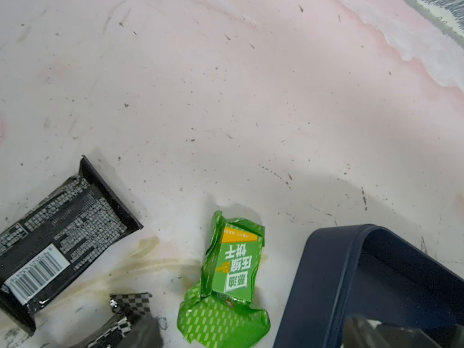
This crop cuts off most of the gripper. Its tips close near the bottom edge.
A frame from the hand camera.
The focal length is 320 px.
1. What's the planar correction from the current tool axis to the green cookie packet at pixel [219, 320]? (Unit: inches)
0.8 left / 3.1 down
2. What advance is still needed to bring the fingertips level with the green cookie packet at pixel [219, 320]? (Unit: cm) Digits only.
6.5
